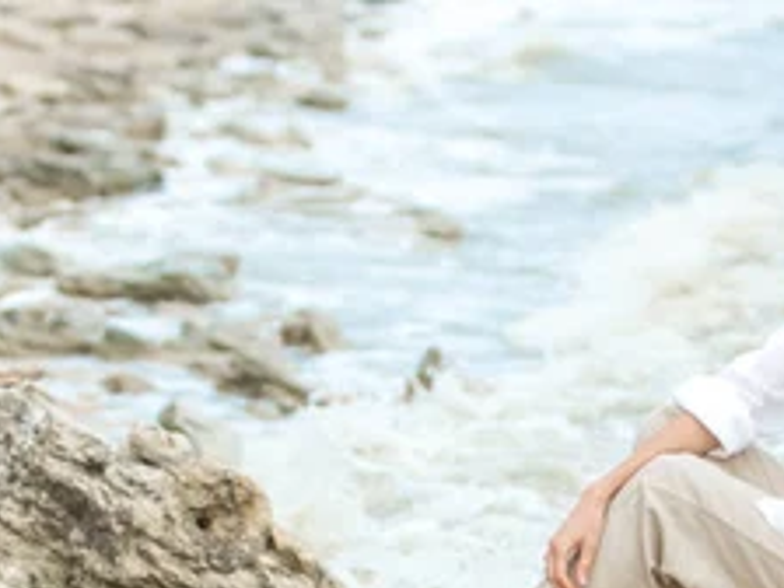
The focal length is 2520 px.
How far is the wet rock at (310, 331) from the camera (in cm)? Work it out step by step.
Edge pixels: (280, 324), (341, 340)
Actual size: about 31.2 cm
Apparent size = sqrt((341 - 280)^2 + (340 - 324)^2) = 63 px
Distance = focal length * actual size / apparent size = 2520 * 31.2 / 63 = 1248.0 cm
